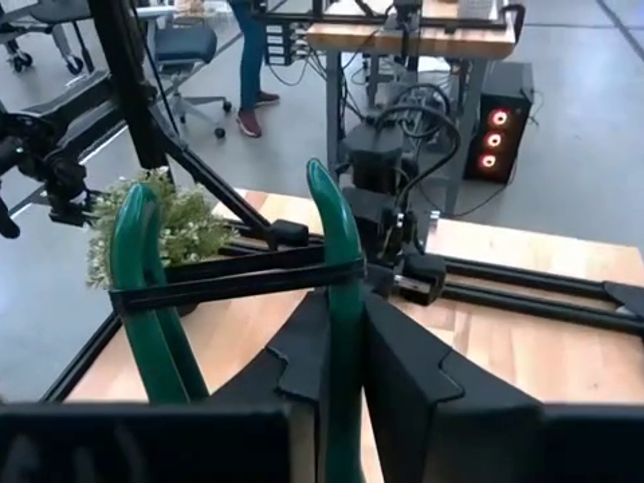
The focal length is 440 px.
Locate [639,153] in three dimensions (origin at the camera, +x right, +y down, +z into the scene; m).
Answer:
(1.825, -0.506, 2.550)

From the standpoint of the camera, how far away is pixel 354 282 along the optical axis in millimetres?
100

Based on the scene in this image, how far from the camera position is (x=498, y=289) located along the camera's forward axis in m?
0.67

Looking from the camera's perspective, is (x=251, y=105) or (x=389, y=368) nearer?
(x=389, y=368)

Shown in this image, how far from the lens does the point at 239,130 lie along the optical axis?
113.58 inches

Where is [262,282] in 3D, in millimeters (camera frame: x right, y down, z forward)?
(-14, 9, 101)

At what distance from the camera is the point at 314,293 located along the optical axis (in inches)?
4.04

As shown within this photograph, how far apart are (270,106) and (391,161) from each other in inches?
113.57

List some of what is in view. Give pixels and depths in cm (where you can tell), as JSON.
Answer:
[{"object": "black band", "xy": [235, 269]}, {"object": "shears", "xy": [340, 290], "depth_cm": 9.9}]

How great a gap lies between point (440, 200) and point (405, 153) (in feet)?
5.83

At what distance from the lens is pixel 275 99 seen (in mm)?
3206

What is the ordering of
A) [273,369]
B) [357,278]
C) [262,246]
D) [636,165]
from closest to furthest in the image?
[273,369] < [357,278] < [262,246] < [636,165]

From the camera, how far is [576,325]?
62.2cm

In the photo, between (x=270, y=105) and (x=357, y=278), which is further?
(x=270, y=105)

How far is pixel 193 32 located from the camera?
2718mm

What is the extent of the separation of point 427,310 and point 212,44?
2512 millimetres

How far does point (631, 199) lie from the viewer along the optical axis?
7.316ft

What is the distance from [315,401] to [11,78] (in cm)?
474.5
